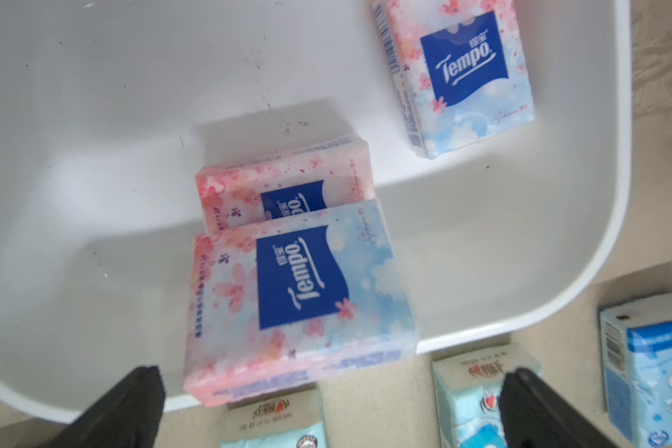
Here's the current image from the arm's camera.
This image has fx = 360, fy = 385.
Would sliding the tissue pack at x=657, y=332 rightward in the image start closing the horizontal gap to the pink-and-blue packet at x=299, y=308?
Answer:
no
After rotating this photo by 180 degrees, is the pink-and-blue packet at x=299, y=308 to the right or left of the tissue pack at x=657, y=332?
Answer:
right
Under the convention that brightness falls off with distance from the lens in a depth image, which object shows up more brightly, the pink-and-blue packet at x=299, y=308 or the tissue pack at x=657, y=332?
Answer:
the pink-and-blue packet
